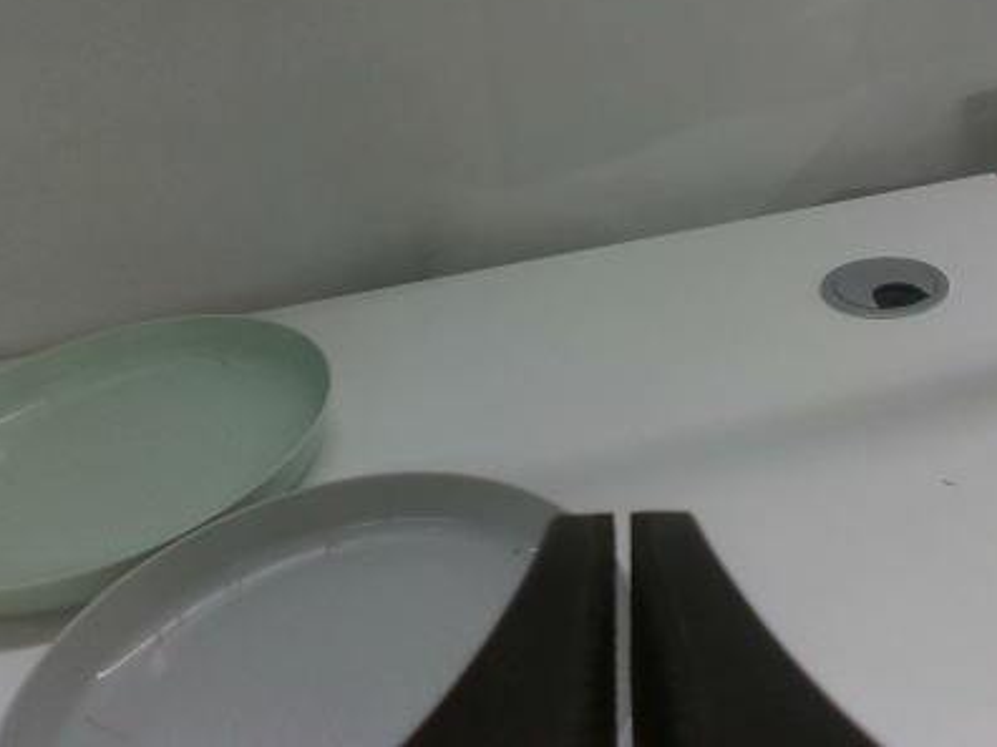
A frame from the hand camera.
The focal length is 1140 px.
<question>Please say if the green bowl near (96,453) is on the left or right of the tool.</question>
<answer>Left, I think.</answer>
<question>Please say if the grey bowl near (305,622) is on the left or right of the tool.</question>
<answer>Left, I think.</answer>
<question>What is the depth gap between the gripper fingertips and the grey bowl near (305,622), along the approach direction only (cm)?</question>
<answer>21.0 cm in the pointing direction.</answer>
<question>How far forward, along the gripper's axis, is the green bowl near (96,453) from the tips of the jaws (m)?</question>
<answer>0.336 m ahead.</answer>
